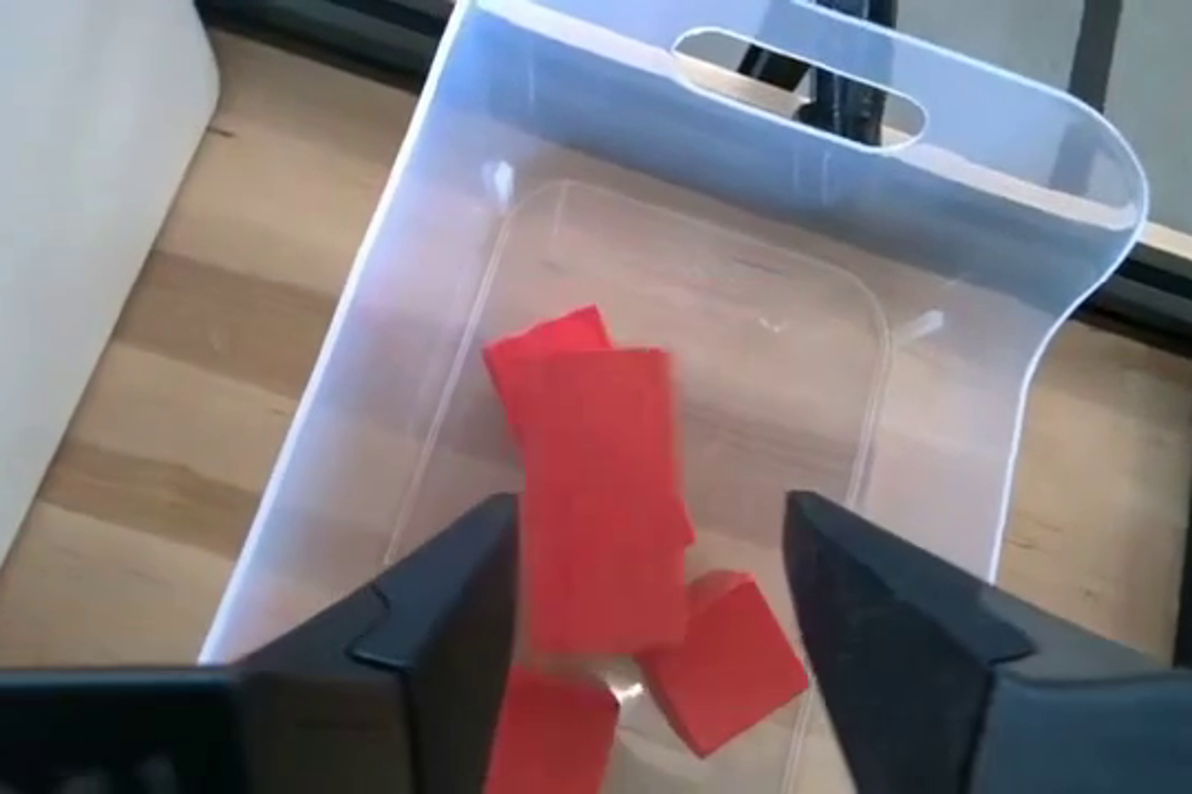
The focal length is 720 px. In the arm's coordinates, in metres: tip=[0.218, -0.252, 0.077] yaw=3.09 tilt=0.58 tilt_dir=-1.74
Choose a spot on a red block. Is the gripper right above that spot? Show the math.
Red block: at (601, 497)
Going straight down, the gripper lands at: (605, 538)
Offset right in the picture ≈ -0.006 m
Offset up in the picture ≈ 0.006 m
Picture right, in the arm's axes = (cos(yaw), sin(yaw)) = (cos(3.09), sin(3.09)) = (-0.999, 0.052)
Picture up, in the arm's axes = (-sin(yaw), cos(yaw)) = (-0.052, -0.999)
Move = offset right × picture right + offset up × picture up = -0.006 × (-0.999, 0.052) + 0.006 × (-0.052, -0.999) = (0.006, -0.006) m
Target = tip + move = (0.218, -0.252) + (0.006, -0.006) = (0.224, -0.258) m
Distance to move = √(0.006² + (-0.006)²) = 0.008 m
Lined up (within 0.02 m)? 0.008 < 0.02, so yes
